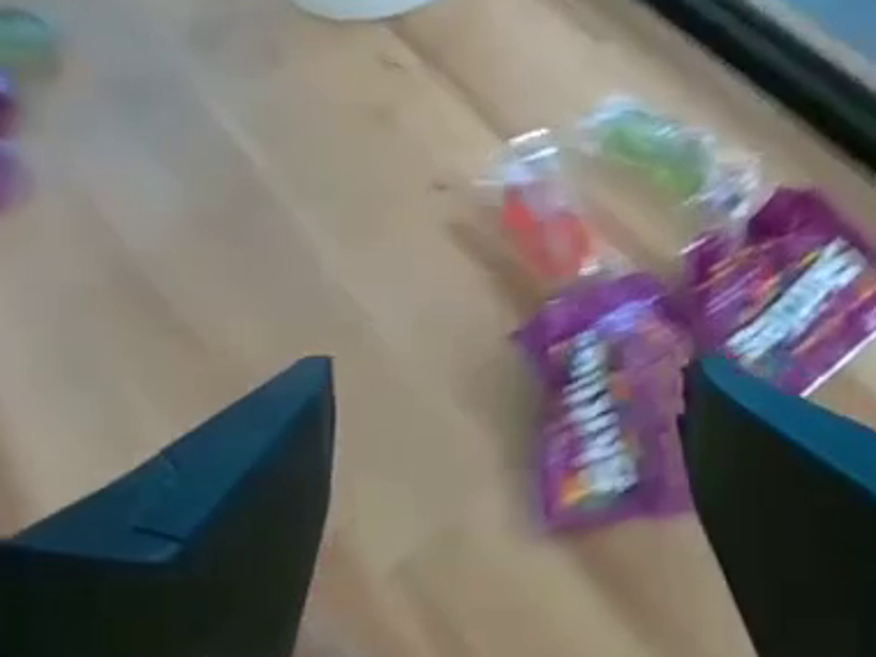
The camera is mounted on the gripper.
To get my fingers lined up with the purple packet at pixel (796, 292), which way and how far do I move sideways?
11.5 centimetres to the right
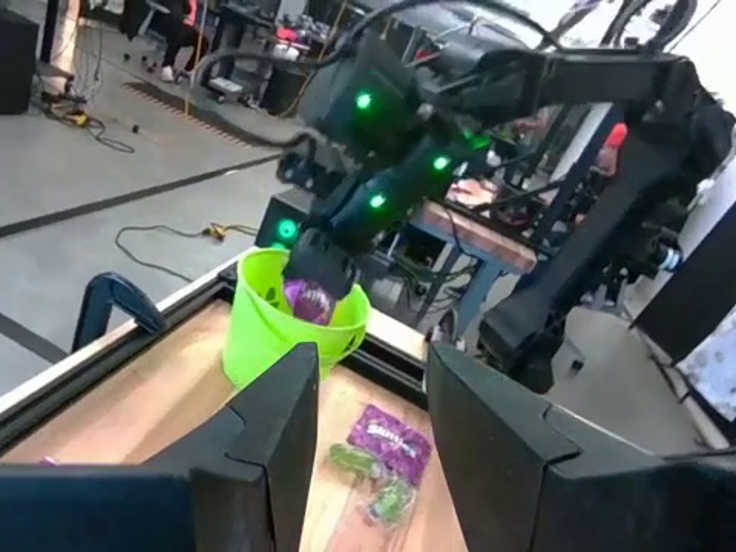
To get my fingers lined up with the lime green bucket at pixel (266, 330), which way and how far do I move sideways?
7.4 centimetres to the left
